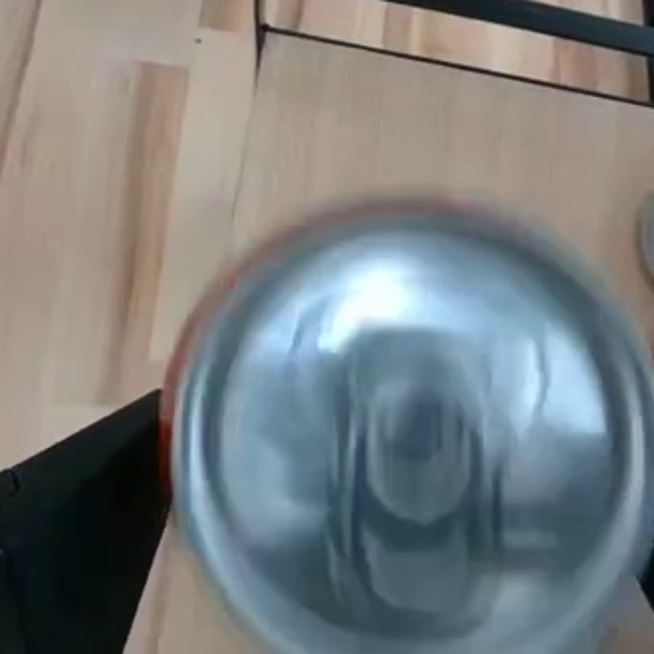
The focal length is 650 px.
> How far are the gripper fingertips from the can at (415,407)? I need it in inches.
1.3in
